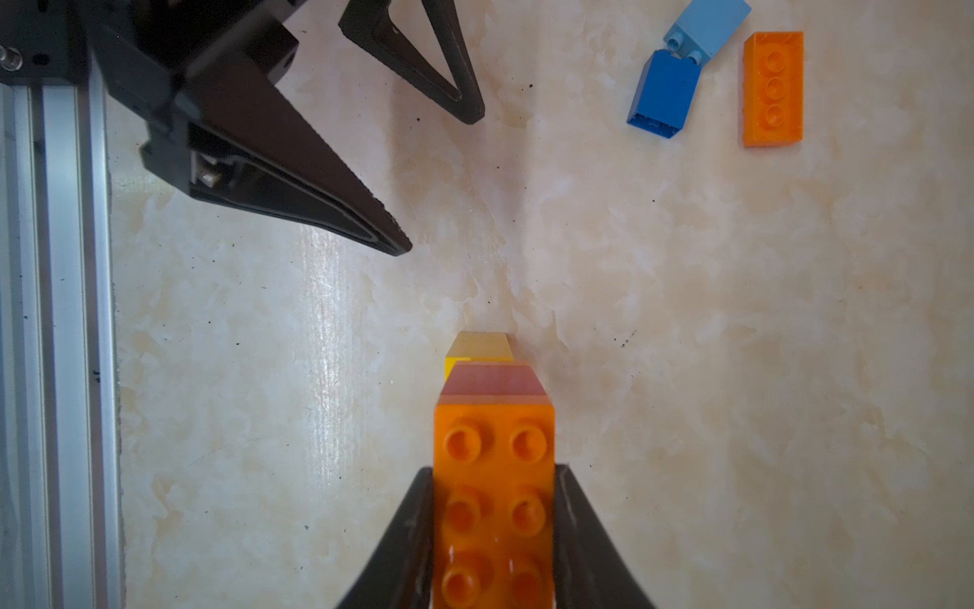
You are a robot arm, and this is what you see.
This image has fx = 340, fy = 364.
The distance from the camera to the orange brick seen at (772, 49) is 9 inches.
